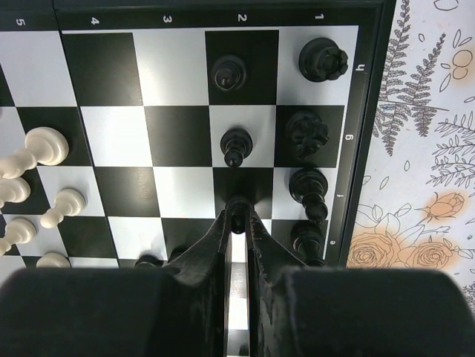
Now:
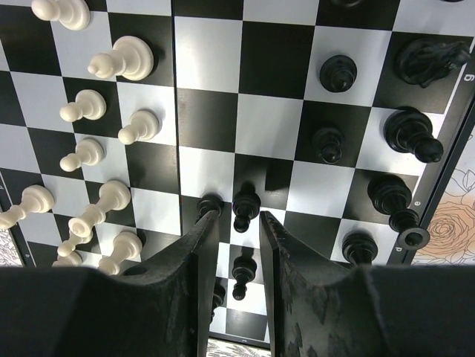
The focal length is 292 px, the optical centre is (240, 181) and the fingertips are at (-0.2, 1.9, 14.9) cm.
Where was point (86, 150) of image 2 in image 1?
[15, 231]
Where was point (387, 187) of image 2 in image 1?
[303, 233]
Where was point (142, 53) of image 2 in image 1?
[54, 143]
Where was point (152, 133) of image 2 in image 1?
[78, 209]
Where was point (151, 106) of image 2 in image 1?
[73, 184]
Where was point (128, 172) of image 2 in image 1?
[63, 244]
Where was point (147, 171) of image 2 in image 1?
[82, 241]
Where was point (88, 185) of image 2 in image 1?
[26, 260]
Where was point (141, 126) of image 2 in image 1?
[64, 206]
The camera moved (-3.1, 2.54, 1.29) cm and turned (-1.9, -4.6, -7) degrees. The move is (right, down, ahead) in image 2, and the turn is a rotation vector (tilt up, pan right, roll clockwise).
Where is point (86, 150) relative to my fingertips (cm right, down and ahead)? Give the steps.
In image 1: (15, 231)
Lens distortion: small
Corrected for the turn = (15, 231) rotated by (1.9, 4.6, 7) degrees = (47, 194)
Disparity in y = 194 − 150 = 44 px
Pixels from centre = 194 − 181 = 13 px
Depth = (focal length × move down − pixels from centre × move ahead) / disparity = (292 × 2.54 − 13 × 1.29) / 44 = (741.68 − 16.77) / 44 = 724.91 / 44 = 16.5 cm
Right of the camera = (x − centre x) × depth / focal length = (86 − 240) × 16.5 / 292 = -8.7 cm
Down from the camera = (y − centre y) × depth / focal length = (150 − 181) × 16.5 / 292 = -1.8 cm
From the fingertips = (right, down, depth) − fingertips = (-8.7, -1.8, 16.5) − (-0.2, 1.9, 14.9) = (-8.5, -3.7, 1.6) cm
Between the fingers? no
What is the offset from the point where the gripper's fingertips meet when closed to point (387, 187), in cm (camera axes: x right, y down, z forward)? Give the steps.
In image 1: (303, 233)
Lens distortion: small
Corrected for the turn = (303, 233) rotated by (1.9, 4.6, 7) degrees = (321, 233)
Disparity in x = 321 − 387 = -66 px
Pixels from centre = 321 − 240 = 81 px
Depth = (focal length × move right − pixels from centre × move ahead) / disparity = (292 × (-3.1) − 81 × 1.29) / (-66) = (-905.2 − 104.49) / (-66) = -1009.69 / (-66) = 15.3 cm
Right of the camera = (x − centre x) × depth / focal length = (387 − 240) × 15.3 / 292 = 7.7 cm
Down from the camera = (y − centre y) × depth / focal length = (187 − 181) × 15.3 / 292 = 0.3 cm
From the fingertips = (right, down, depth) − fingertips = (7.7, 0.3, 15.3) − (-0.2, 1.9, 14.9) = (7.9, -1.6, 0.4) cm
Between the fingers? no
